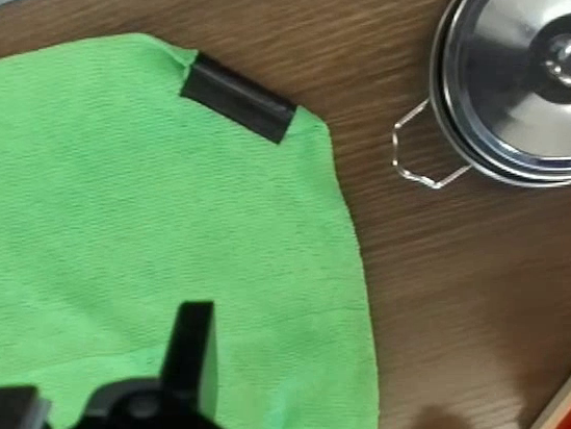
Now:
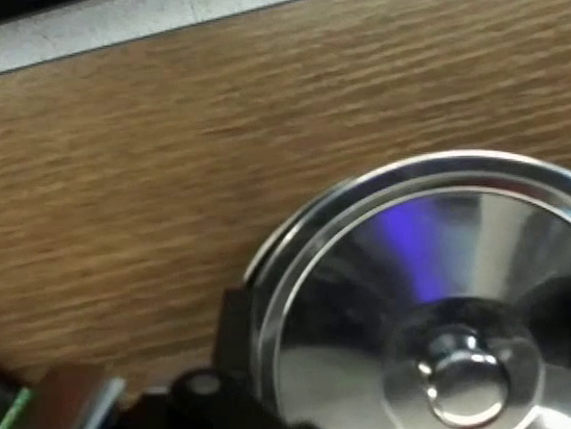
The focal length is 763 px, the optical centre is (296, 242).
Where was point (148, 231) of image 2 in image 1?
[370, 1]
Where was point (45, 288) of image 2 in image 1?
[307, 43]
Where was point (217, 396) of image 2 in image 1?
on the gripper
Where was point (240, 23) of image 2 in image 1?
out of view
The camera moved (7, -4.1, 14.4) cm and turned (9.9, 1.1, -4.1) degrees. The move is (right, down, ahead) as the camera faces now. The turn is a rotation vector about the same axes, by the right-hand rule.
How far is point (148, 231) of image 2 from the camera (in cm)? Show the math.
Match in image 1: (370, 1)
Lens distortion: small
Without the rotation = (370, 1) rotated by (-9.9, -1.1, 4.1) degrees = (364, 145)
Shift in x = 364 - 148 = 216 px
Pixels from centre = 364 - 296 = 68 px
Depth = (focal length * move right - pixels from centre * move ahead) / shift = (763 * 7 - 68 * 14.4) / 216 = (5341 - 979.2) / 216 = 4361.8 / 216 = 20.2 cm
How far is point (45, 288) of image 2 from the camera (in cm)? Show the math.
Match in image 1: (307, 43)
Lens distortion: small
Without the rotation = (307, 43) rotated by (-9.9, -1.1, 4.1) degrees = (301, 180)
Shift in x = 301 - 45 = 256 px
Pixels from centre = 301 - 296 = 5 px
Depth = (focal length * move right - pixels from centre * move ahead) / shift = (763 * 7 - 5 * 14.4) / 256 = (5341 - 72) / 256 = 5269 / 256 = 20.6 cm
